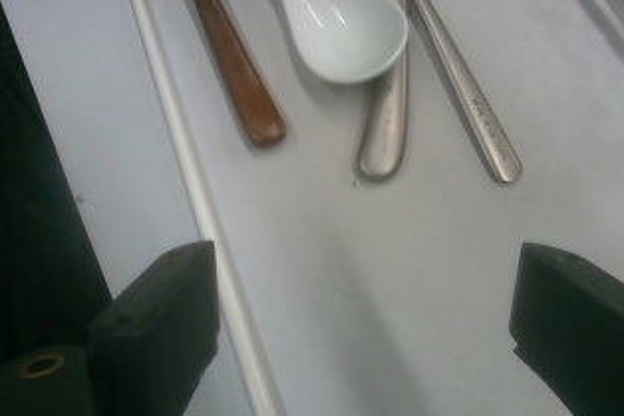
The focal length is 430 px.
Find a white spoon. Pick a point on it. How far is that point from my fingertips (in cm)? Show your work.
Where the fingertips would meet: pixel (359, 262), depth ≈ 11.2 cm
White spoon: pixel (348, 30), depth ≈ 17.5 cm
Forward = object depth - fingertip depth = 17.5 - 11.2 = 6.3 cm
Right of the fingertips ≈ 0.1 cm
Down from the fingertips ≈ -9.0 cm
Total distance = √(forward² + right² + down²) = √(6.3² + 0.1² + (-9.0)²) = 11.0 cm
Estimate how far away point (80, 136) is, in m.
0.172
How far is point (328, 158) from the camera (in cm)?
17.6
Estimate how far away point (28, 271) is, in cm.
19.4
